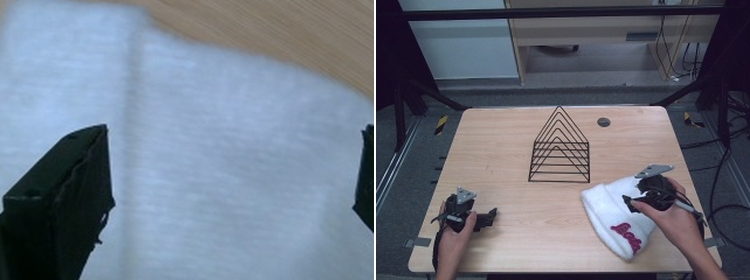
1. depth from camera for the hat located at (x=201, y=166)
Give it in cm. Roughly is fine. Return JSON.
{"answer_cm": 19}
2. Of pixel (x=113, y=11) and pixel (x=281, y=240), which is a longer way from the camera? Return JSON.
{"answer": "pixel (x=113, y=11)"}
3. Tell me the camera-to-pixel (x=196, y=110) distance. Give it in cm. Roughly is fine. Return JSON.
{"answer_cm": 20}
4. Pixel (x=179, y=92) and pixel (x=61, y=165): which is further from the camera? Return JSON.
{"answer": "pixel (x=179, y=92)"}
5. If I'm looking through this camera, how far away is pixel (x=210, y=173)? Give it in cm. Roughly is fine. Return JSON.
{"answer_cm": 19}
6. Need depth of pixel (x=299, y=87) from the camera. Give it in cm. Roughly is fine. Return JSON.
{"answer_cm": 21}
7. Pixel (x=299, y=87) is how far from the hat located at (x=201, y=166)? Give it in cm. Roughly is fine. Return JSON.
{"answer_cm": 8}
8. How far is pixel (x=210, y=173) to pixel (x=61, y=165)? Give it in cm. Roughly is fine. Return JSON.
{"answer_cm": 12}
